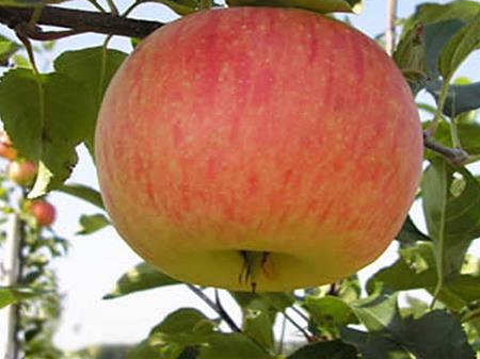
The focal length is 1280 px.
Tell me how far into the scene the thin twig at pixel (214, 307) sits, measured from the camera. 44.1 cm
